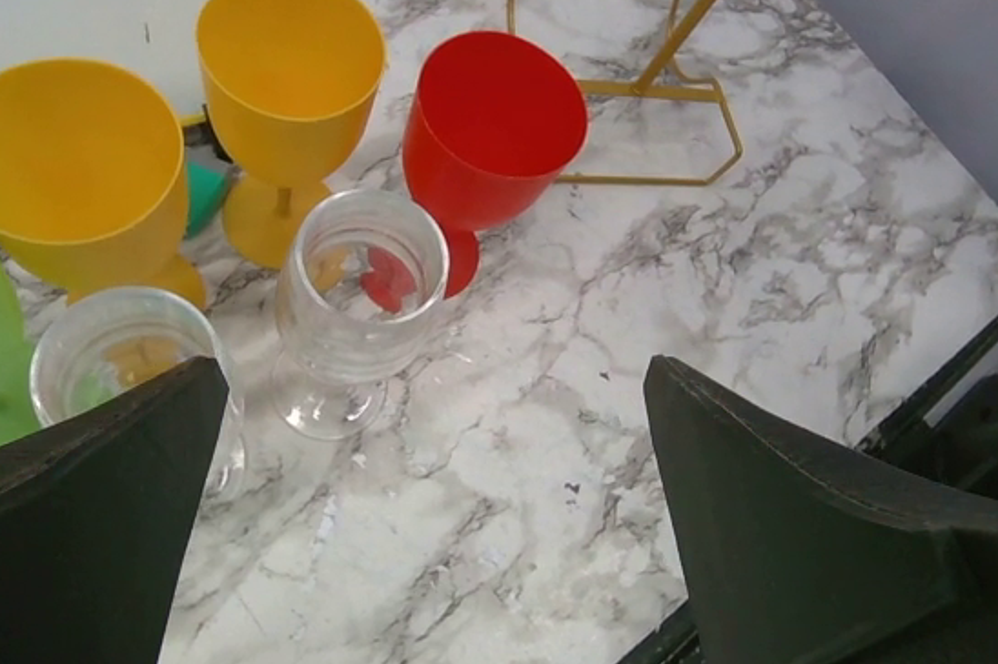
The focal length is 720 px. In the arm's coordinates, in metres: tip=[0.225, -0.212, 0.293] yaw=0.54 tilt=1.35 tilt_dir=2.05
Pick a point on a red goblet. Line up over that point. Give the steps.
Red goblet: at (494, 130)
Going straight down, the gripper lands at: (321, 538)
Offset right in the picture ≈ 0.066 m
Offset up in the picture ≈ 0.201 m
Picture right, in the arm's axes = (cos(yaw), sin(yaw)) = (cos(0.54), sin(0.54)) = (0.858, 0.514)
Picture up, in the arm's axes = (-sin(yaw), cos(yaw)) = (-0.514, 0.858)
Move = offset right * picture right + offset up * picture up = 0.066 * (0.858, 0.514) + 0.201 * (-0.514, 0.858) = (-0.047, 0.206) m
Goal = tip + move = (0.225, -0.212) + (-0.047, 0.206) = (0.178, -0.006) m
Distance to move = sqrt((-0.047)^2 + 0.206^2) = 0.211 m
Lined up to begin with (within 0.02 m)? 0.211 >= 0.02, so no
